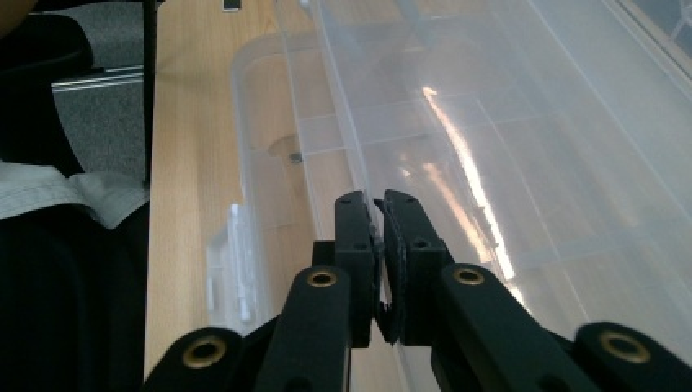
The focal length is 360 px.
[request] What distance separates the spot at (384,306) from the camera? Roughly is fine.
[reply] Depth: 8 centimetres.
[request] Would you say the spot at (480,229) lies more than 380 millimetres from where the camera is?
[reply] No.
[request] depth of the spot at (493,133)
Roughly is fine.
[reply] Depth: 21 centimetres.
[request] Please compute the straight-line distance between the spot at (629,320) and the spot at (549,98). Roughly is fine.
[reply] approx 13 centimetres
